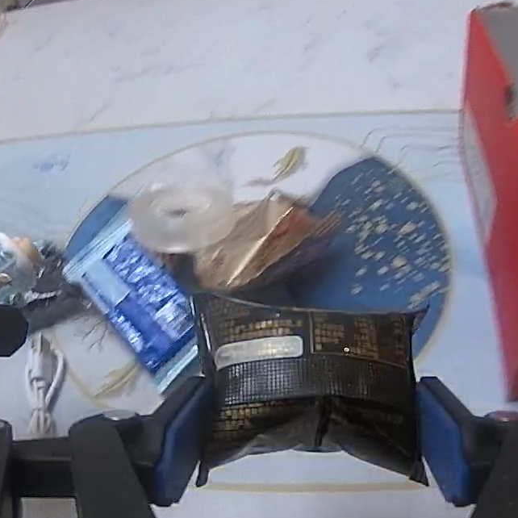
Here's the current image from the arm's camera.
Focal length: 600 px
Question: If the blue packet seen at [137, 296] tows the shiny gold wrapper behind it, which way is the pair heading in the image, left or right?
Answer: Left

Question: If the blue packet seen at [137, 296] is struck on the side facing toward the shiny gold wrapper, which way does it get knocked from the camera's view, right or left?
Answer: Left

